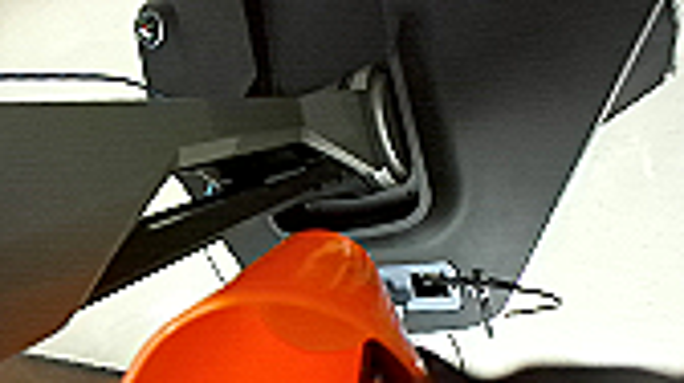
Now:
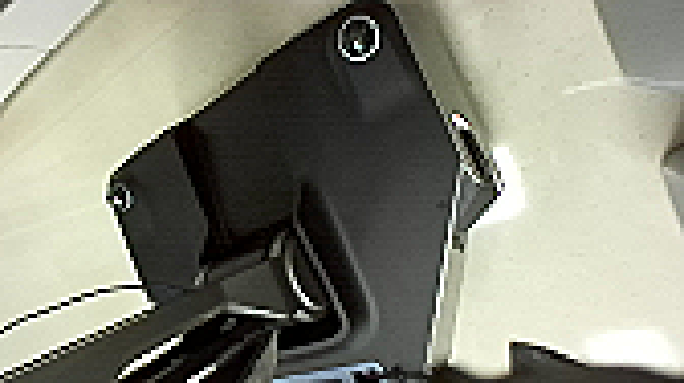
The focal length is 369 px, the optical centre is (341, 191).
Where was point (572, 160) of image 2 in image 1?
out of view
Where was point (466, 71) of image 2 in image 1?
out of view
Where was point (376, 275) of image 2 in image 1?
[481, 149]
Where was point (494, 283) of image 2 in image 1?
[569, 231]
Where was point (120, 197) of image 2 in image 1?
[150, 29]
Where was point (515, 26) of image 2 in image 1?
out of view
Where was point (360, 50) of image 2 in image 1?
out of view
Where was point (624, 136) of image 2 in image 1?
out of view
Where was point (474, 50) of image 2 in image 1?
out of view
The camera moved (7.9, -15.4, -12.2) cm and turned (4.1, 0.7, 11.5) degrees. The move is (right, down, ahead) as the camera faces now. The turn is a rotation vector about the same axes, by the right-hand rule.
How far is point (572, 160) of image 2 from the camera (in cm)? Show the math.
In image 1: out of view, so can't triangulate
Estimated depth ≈ 65.2 cm
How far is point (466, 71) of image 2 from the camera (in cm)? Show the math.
In image 1: out of view, so can't triangulate
Estimated depth ≈ 67.0 cm
